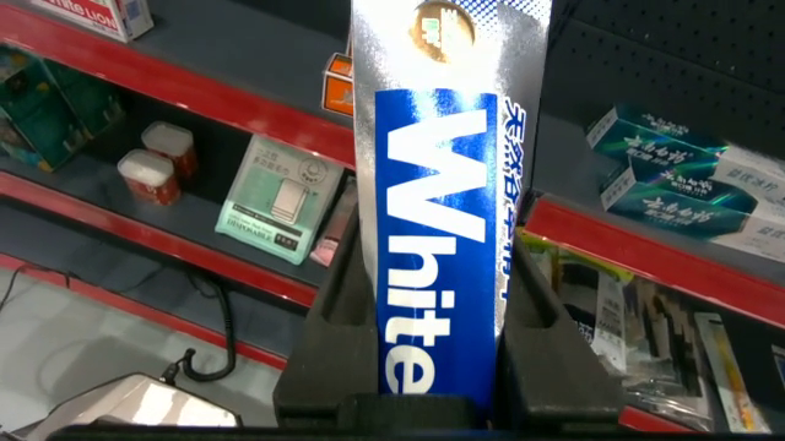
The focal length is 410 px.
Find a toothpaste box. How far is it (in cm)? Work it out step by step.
Position in the image: (707, 210)
Edges: (690, 235), (706, 180)
Apparent span = √((706 - 690)² + (235 - 180)²) = 57 px
Real span ≈ 5.8 cm
Distance from the camera = focal length · real span / apparent span = 410 · 5.8 / 57 = 41.7 cm
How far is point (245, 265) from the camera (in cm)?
75.5
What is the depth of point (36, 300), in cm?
108.3
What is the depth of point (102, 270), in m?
1.05
